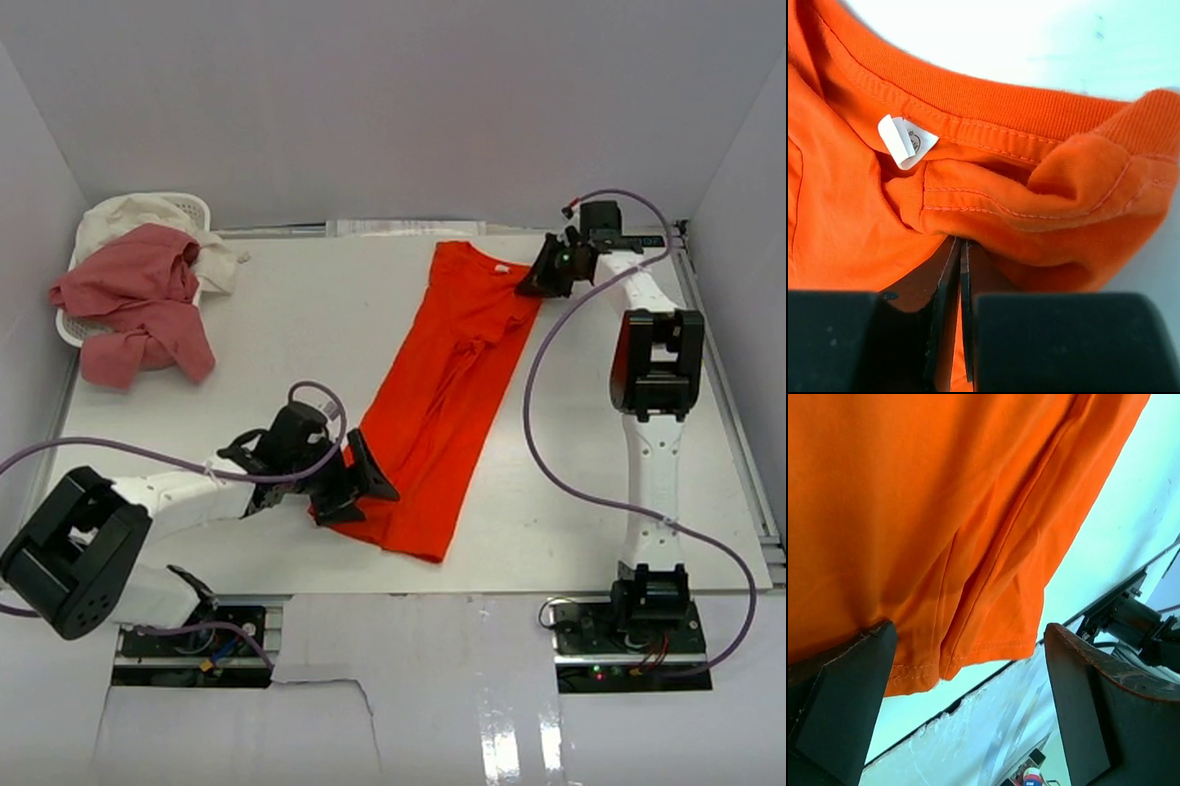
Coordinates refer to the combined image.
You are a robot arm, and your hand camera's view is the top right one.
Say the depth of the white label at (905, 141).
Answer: Looks like 13 cm.
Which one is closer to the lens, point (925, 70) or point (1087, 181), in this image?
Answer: Closer: point (1087, 181)
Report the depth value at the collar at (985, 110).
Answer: 12 cm from the camera.
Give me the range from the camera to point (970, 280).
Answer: That's 9 cm.
